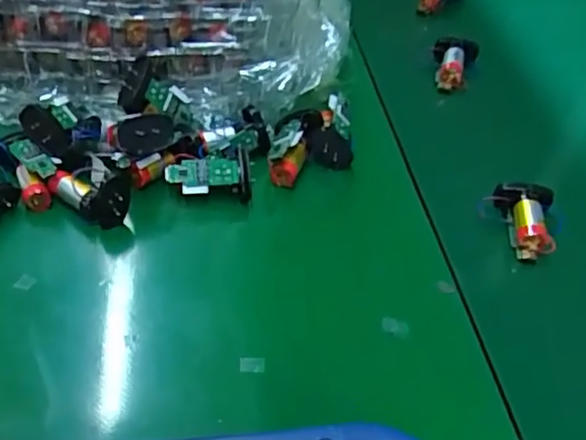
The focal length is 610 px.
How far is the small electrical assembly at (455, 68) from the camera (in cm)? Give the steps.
Edge pixels: (449, 36), (449, 93)
True size: about 4.4 cm
Size in the image = 93 - 36 = 57 px
Depth = focal length * true size / size in the image = 610 * 4.4 / 57 = 47.1 cm
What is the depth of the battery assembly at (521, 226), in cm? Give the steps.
Edge pixels: (522, 182), (522, 262)
True size: about 4.8 cm
Size in the image = 262 - 182 = 80 px
Depth = focal length * true size / size in the image = 610 * 4.8 / 80 = 36.6 cm
